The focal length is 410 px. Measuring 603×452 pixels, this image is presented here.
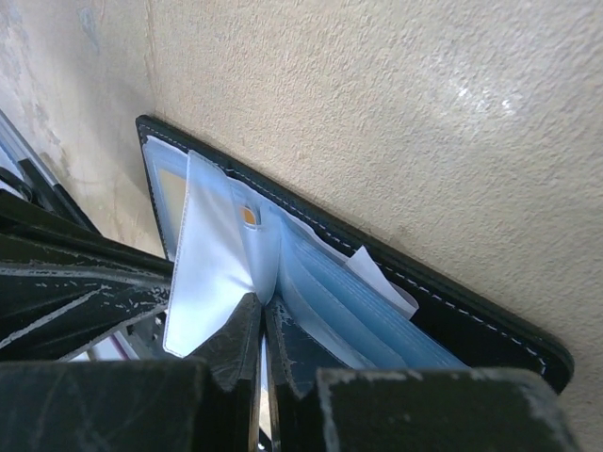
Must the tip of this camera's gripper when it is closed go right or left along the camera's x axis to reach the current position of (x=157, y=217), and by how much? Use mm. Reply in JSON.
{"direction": "left", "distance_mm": 53}

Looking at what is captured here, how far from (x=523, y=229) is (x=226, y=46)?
0.277 feet

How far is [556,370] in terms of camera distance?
0.080 metres

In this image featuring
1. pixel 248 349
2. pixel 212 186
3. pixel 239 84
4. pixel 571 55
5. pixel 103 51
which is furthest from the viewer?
pixel 103 51

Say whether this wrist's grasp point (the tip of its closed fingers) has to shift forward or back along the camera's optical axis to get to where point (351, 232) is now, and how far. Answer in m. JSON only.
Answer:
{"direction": "back", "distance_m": 0.042}

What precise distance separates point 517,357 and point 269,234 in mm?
71

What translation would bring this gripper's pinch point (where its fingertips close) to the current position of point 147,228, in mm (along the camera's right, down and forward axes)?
(-74, -27, 78)

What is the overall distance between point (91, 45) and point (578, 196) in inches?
7.28

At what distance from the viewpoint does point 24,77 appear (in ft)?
0.890

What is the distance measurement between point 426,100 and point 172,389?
0.222 feet

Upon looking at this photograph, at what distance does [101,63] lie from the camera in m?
0.171

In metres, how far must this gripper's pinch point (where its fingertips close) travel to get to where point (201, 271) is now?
0.030

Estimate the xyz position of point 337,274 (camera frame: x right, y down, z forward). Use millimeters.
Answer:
(9, 13, 110)

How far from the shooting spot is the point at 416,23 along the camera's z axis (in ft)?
0.238

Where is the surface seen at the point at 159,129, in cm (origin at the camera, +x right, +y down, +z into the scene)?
(-5.4, -3.7, 15.2)

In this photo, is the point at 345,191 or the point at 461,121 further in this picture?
the point at 345,191

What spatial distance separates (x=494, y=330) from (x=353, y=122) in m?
0.052

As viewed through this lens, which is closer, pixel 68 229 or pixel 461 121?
pixel 461 121

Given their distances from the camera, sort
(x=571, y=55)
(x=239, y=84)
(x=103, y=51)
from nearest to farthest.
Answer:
1. (x=571, y=55)
2. (x=239, y=84)
3. (x=103, y=51)

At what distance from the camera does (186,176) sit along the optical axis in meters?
0.151

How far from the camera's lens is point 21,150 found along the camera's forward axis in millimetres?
367

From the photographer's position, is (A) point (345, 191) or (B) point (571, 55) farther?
(A) point (345, 191)

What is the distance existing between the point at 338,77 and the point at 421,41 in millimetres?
20

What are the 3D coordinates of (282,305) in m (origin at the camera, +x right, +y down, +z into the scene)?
(-0.006, 0.024, 0.122)

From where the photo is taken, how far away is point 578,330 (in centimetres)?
7.7

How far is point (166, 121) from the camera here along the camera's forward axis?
153 mm

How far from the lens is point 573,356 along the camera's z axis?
8.0 cm
